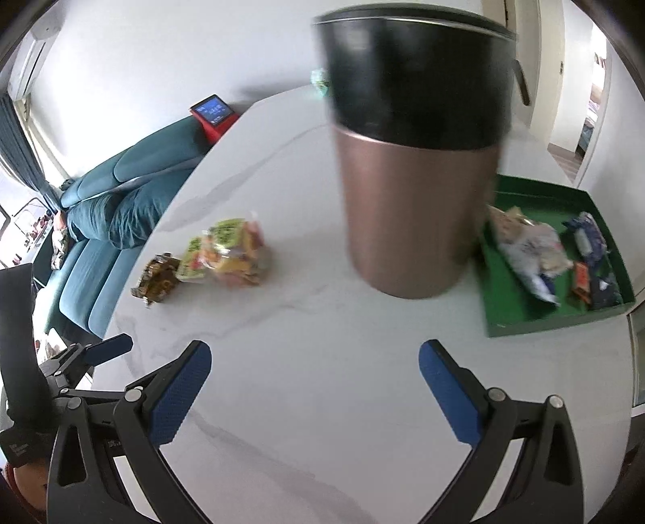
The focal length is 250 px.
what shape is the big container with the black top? It's roughly a cylinder, narrowing a bit toward the base.
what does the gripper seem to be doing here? Looks like it's collecting the snack packets and wrappers off the table, maybe into a tray or bin, but nothing is gripped yet.
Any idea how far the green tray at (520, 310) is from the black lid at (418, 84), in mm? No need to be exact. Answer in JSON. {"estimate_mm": 246}
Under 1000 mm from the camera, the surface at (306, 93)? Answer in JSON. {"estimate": true}
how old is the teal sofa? Can't tell its age from a photo.
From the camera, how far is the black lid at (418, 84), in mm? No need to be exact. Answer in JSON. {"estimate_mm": 87}
